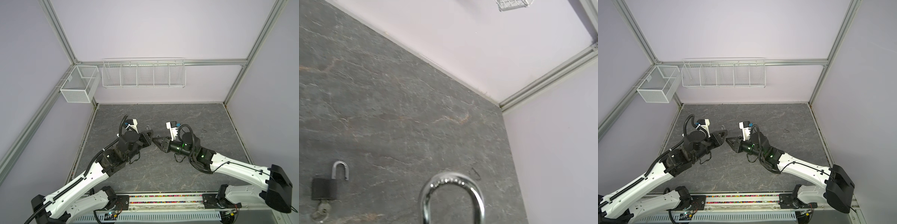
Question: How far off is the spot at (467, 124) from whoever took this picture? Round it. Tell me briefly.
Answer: The camera sees the spot at (467, 124) at a depth of 69 cm.

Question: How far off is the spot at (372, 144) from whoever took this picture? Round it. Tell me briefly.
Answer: The camera sees the spot at (372, 144) at a depth of 42 cm.

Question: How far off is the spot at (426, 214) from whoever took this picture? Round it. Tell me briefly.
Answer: The camera sees the spot at (426, 214) at a depth of 9 cm.

